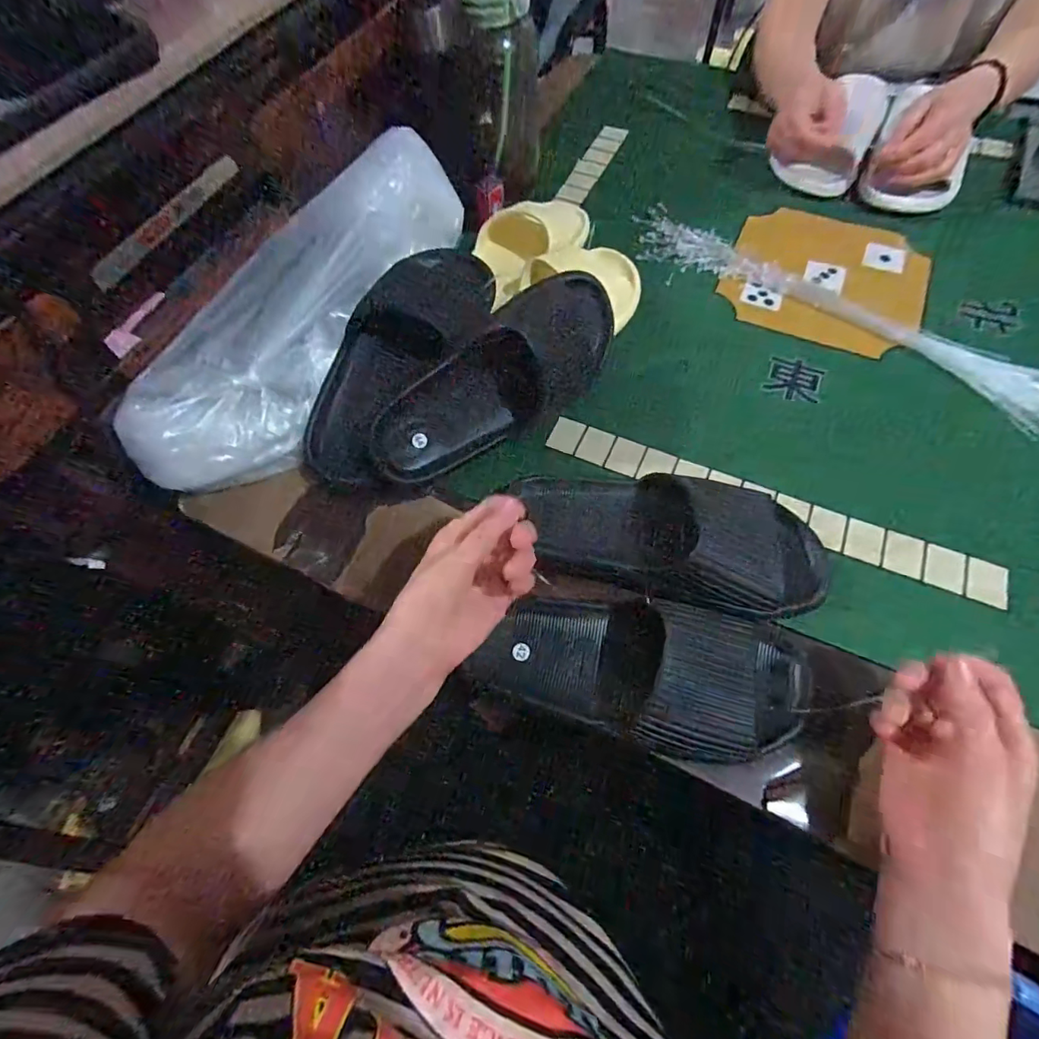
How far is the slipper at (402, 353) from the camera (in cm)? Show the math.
Opposite edges: (462, 250), (315, 478)
Actual size across the line of sight ≈ 25.8 cm
Size in the image = √((462 - 315)² + (478 - 250)²) = 271 px
Focal length ≈ 510 px
Distance = focal length × actual size / size in the image = 510 × 25.8 / 271 = 48.6 cm
